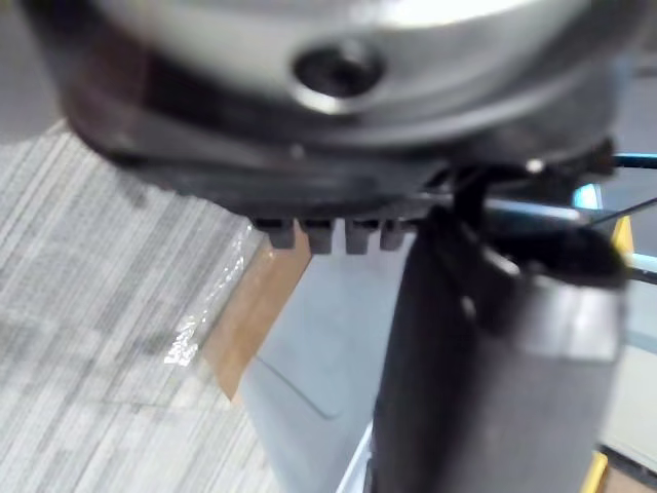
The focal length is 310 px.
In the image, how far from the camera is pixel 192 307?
2.400ft

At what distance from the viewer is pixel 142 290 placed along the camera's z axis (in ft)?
2.132

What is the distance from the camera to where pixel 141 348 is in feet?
2.252

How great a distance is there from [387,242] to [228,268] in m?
0.701

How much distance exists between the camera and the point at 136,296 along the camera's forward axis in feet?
2.118

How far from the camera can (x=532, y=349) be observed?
0.145 ft

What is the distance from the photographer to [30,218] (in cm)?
50.6

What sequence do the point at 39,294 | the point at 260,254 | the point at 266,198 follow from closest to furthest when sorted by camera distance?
the point at 266,198
the point at 39,294
the point at 260,254

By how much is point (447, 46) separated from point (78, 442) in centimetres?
96.0

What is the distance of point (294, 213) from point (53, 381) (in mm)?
805

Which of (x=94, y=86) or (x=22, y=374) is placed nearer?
(x=94, y=86)

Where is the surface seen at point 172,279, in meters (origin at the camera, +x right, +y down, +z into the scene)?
(-0.378, 0.039, 0.681)

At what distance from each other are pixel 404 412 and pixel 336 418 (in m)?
0.382

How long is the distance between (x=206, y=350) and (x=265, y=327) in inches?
10.31

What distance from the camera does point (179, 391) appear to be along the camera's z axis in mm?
780

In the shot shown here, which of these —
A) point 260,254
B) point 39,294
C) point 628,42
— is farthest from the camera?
point 260,254

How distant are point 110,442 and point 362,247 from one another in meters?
0.901

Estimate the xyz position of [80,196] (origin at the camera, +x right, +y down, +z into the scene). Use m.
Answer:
(-0.464, -0.116, 0.538)

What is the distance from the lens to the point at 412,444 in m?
0.063

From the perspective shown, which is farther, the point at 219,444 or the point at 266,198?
the point at 219,444

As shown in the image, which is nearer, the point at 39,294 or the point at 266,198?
the point at 266,198

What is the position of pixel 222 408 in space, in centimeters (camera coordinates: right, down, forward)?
(-35.0, 42.2, 88.8)

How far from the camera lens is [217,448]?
927mm
